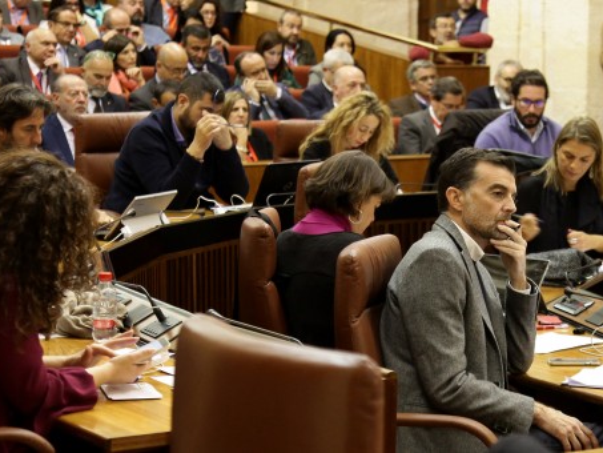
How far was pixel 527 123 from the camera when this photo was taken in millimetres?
6614

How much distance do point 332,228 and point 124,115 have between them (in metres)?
2.61

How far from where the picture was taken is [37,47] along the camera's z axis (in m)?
7.76

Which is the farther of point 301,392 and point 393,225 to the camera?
point 393,225

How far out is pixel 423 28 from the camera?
14.0 meters

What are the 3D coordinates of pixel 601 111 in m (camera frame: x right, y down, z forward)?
(2.26, -0.87, 9.66)

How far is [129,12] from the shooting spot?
1028 centimetres

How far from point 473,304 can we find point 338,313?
327mm

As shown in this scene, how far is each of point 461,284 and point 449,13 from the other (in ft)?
33.8

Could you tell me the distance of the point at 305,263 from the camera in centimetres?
365

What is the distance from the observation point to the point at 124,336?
315cm

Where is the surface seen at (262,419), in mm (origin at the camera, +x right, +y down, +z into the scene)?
(-61, 303, 2003)

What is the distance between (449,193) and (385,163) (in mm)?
2810

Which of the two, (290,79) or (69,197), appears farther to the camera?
(290,79)

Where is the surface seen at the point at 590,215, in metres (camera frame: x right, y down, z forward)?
(1.15, -0.05, 5.11)

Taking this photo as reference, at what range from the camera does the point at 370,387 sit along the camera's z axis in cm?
196

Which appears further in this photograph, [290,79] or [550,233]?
[290,79]

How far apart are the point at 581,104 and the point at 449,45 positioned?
57.4 inches

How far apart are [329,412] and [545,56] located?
8212 millimetres

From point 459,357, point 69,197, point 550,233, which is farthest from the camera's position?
point 550,233

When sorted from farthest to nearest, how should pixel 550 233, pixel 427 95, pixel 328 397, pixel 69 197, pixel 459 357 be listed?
1. pixel 427 95
2. pixel 550 233
3. pixel 459 357
4. pixel 69 197
5. pixel 328 397

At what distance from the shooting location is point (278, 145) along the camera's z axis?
275 inches

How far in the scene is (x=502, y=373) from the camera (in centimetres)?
317
